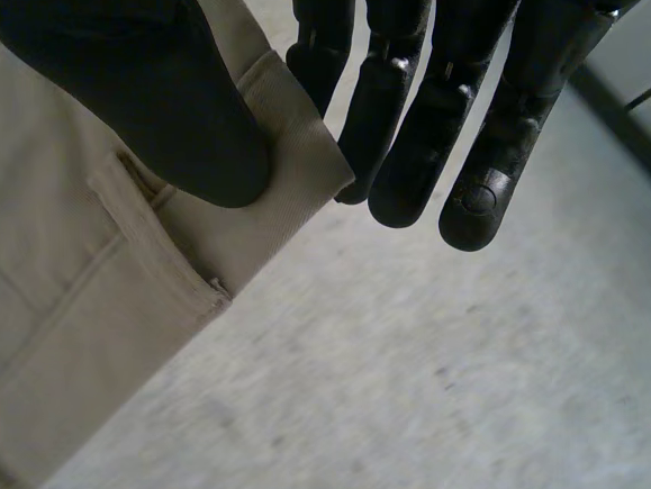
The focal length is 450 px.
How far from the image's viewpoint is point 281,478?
51.5 cm

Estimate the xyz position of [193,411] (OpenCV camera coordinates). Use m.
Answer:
(-0.151, 0.192, 0.512)

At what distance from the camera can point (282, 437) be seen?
534 mm

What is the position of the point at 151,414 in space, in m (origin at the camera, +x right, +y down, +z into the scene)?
(-0.191, 0.186, 0.488)

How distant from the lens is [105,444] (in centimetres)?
45.8

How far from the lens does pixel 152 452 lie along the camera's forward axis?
1.553 ft

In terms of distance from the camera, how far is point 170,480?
47.2cm

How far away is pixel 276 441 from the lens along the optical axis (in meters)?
0.529

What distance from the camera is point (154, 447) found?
0.477m

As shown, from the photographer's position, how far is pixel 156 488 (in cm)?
45.9

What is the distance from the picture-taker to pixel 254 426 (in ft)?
1.721
